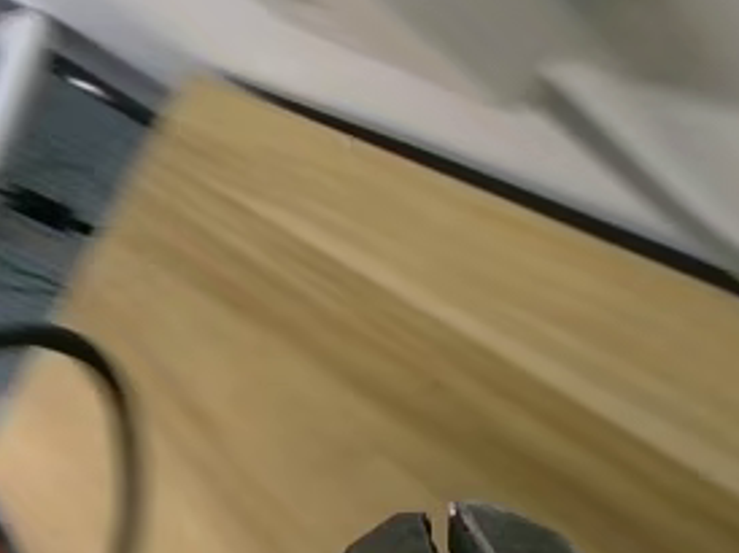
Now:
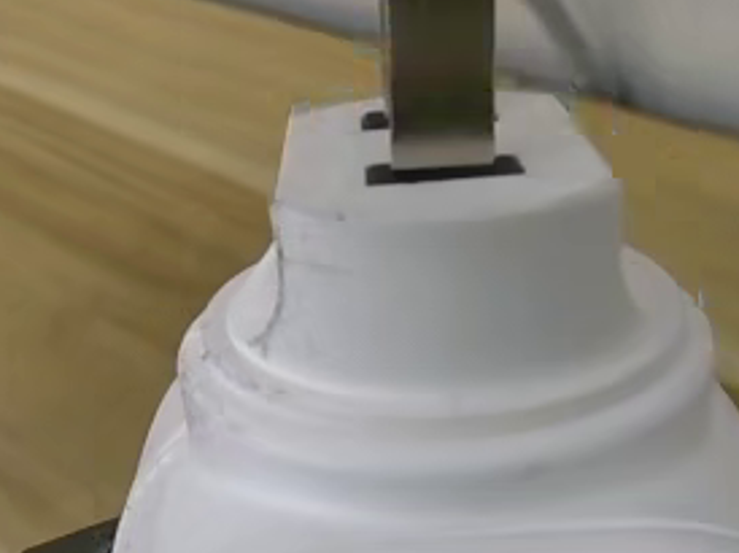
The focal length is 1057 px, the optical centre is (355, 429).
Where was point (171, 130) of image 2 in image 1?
[442, 303]
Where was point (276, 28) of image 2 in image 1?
[530, 224]
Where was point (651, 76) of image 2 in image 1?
out of view
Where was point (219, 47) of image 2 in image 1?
[484, 235]
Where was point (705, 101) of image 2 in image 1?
out of view
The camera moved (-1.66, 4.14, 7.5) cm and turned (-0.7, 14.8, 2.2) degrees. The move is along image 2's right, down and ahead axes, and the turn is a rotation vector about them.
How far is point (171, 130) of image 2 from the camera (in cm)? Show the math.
In image 1: (442, 303)
Lens distortion: small
Without the rotation = (442, 303) rotated by (0.7, -14.8, -2.2) degrees = (162, 290)
Disparity in y = 290 - 130 = 160 px
Pixels from centre = 290 - 429 = -139 px
Depth = (focal length · move down - pixels from centre · move ahead) / disparity = (1057 · 4.14 - (-139) · 7.5) / 160 = (4375.98 - (-1042.5)) / 160 = 5418.48 / 160 = 33.9 cm
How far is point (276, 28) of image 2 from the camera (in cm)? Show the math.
In image 1: (530, 224)
Lens distortion: small
Without the rotation = (530, 224) rotated by (0.7, -14.8, -2.2) degrees = (247, 211)
Disparity in y = 211 - 28 = 183 px
Pixels from centre = 211 - 429 = -218 px
Depth = (focal length · move down - pixels from centre · move ahead) / disparity = (1057 · 4.14 - (-218) · 7.5) / 183 = (4375.98 - (-1635)) / 183 = 6010.98 / 183 = 32.8 cm
